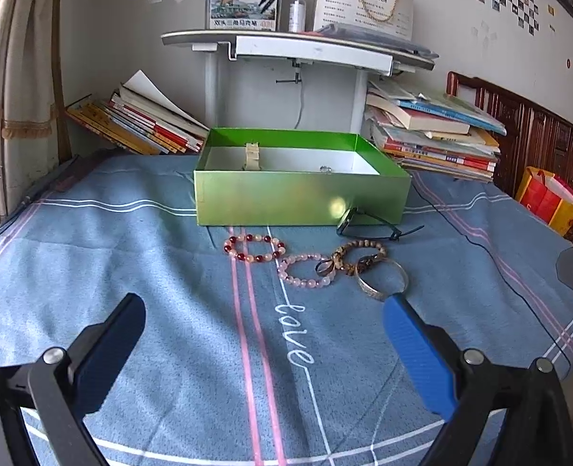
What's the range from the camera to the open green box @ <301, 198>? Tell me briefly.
It's 0.35 m away.
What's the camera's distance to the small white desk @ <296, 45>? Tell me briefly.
0.36 m or so.
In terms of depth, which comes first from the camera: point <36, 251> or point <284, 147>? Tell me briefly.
Point <36, 251> is closer.
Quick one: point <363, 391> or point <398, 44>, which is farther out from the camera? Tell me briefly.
Point <398, 44> is further away.
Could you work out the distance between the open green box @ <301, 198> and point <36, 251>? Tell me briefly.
It's about 0.34 m.
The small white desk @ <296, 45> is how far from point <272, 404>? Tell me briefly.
Approximately 0.43 m.
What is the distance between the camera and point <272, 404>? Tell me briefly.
Close to 0.18 m.
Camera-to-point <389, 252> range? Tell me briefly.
That's 0.34 m.
